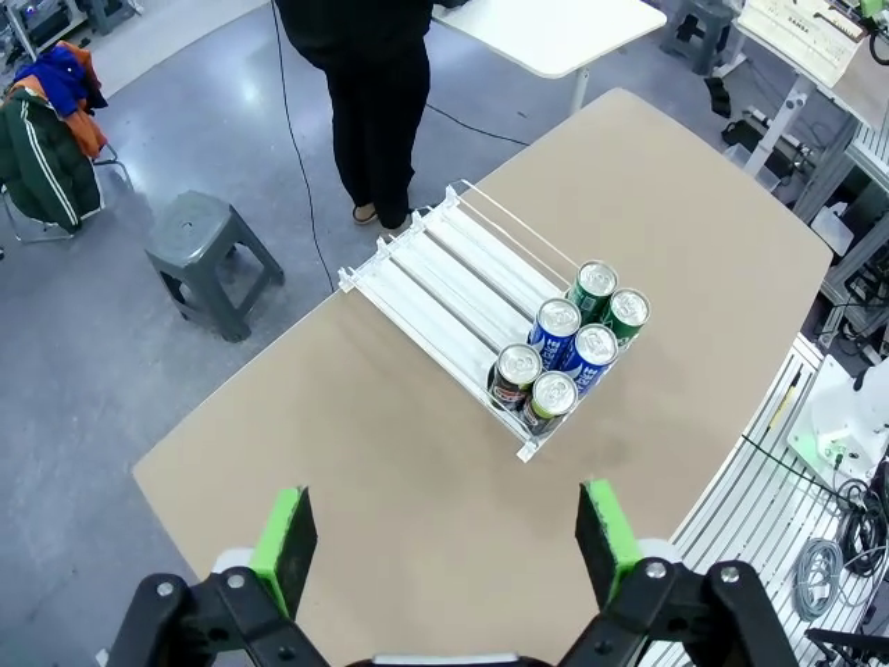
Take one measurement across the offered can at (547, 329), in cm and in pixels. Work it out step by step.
Physical size ≈ 4.7 cm
Edges: (535, 322), (569, 343)
Size in pixels = √((569 − 535)² + (343 − 322)²) = 40 px
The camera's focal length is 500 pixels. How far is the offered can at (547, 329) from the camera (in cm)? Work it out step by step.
Distance from the camera = focal length × physical size ÷ size in pixels = 500 × 4.7 ÷ 40 = 58.8 cm
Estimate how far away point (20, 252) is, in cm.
184.6
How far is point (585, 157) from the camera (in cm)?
86.9
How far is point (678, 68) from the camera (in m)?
2.45
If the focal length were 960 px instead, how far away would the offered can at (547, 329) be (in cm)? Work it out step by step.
Distance from the camera = focal length × physical size ÷ size in pixels = 960 × 4.7 ÷ 40 = 112.8 cm
